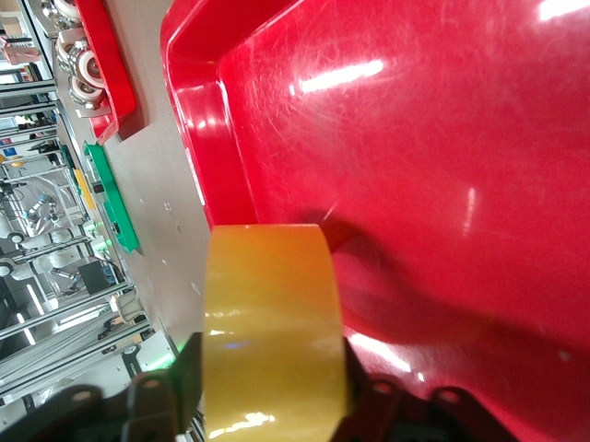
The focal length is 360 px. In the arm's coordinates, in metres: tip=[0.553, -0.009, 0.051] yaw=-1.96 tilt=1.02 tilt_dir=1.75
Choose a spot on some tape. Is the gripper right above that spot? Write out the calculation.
Tape: at (273, 314)
Where the gripper would land: (357, 300)
Error right in the picture ≈ 0.018 m, ignoring height (the point only appears left of the landing spot because of the viewpoint)
Error up in the picture ≈ 0.048 m, ignoring height (the point only appears below the landing spot because of the viewpoint)
Picture right, in the arm's axes = (cos(yaw), sin(yaw)) = (cos(-1.96), sin(-1.96)) = (-0.379, -0.925)
Picture up, in the arm's axes = (-sin(yaw), cos(yaw)) = (0.925, -0.379)
Move = error right * picture right + error up * picture up = 0.018 * (-0.379, -0.925) + 0.048 * (0.925, -0.379) = (0.038, -0.035) m
Goal = tip + move = (0.553, -0.009) + (0.038, -0.035) = (0.591, -0.044) m
Length of the move = sqrt(0.038^2 + (-0.035)^2) = 0.052 m
Lined up (within 0.02 m)? 0.052 >= 0.02, so no
